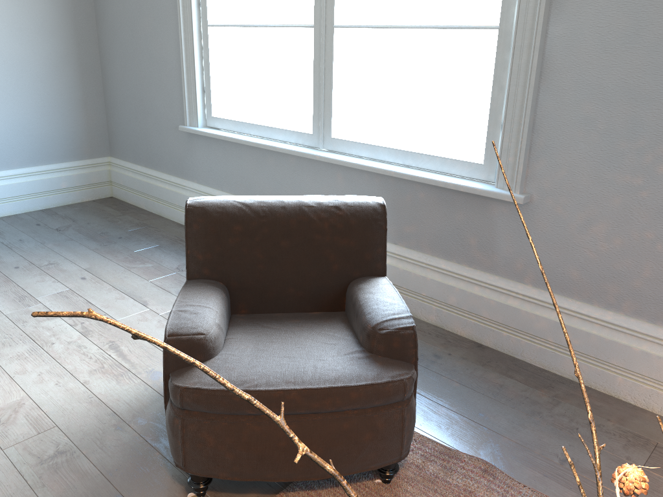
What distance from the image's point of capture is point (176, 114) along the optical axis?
14.0 feet

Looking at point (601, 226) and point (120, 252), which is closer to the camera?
point (601, 226)

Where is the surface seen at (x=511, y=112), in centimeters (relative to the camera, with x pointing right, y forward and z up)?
(78, 247, 57)

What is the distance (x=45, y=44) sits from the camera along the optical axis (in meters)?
4.52

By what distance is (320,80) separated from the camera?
3237 mm

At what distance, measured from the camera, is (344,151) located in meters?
3.25

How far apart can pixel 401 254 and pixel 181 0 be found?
232 cm

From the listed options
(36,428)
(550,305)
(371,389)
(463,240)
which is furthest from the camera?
(463,240)

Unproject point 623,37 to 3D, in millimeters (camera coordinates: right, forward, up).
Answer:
(1082, 2124, 766)

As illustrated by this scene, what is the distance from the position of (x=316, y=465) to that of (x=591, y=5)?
1926 mm

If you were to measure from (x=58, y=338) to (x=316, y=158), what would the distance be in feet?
5.36

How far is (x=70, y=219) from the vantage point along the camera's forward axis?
14.9ft

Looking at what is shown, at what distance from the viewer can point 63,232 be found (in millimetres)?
4239

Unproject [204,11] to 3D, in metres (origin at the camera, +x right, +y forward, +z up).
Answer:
(-0.84, 3.81, 1.55)

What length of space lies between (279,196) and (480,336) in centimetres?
125

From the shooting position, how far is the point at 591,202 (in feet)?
7.69

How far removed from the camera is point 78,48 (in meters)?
4.71

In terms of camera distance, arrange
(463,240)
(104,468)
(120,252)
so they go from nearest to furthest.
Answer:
(104,468) < (463,240) < (120,252)

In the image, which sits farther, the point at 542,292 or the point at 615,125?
the point at 542,292

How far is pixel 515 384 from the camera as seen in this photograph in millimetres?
2498

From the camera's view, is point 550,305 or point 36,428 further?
point 550,305

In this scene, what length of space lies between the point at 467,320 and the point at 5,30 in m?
3.96

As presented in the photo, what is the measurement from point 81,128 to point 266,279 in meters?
3.44
